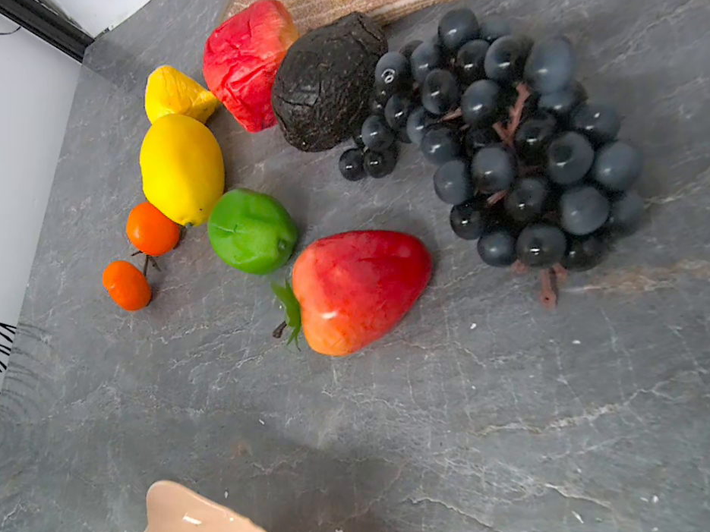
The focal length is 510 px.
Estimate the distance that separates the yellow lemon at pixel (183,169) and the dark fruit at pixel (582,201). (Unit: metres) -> Approx. 0.273 m.
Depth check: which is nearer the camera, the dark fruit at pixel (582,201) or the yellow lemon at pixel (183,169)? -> The dark fruit.
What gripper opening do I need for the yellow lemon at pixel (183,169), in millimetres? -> Approx. 60 mm.
